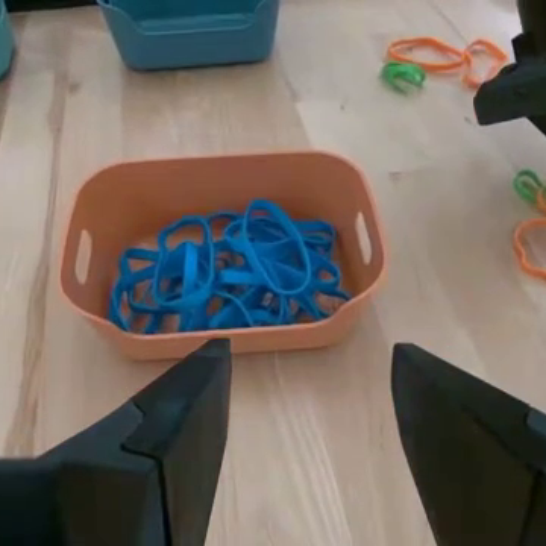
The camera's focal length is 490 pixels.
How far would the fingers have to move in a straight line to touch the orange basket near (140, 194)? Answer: 20.3cm
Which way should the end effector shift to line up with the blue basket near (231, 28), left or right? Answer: left
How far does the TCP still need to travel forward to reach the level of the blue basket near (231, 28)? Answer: 35.8cm
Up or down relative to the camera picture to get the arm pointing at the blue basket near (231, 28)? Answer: up
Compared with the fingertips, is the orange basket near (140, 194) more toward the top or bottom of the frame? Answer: top
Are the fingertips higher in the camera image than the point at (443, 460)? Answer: yes
